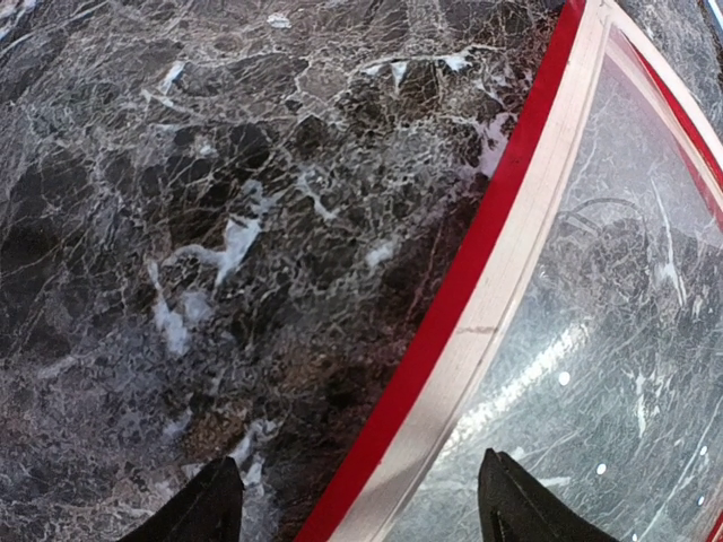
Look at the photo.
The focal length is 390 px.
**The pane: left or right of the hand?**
Right

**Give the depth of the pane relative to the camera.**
13.7 cm

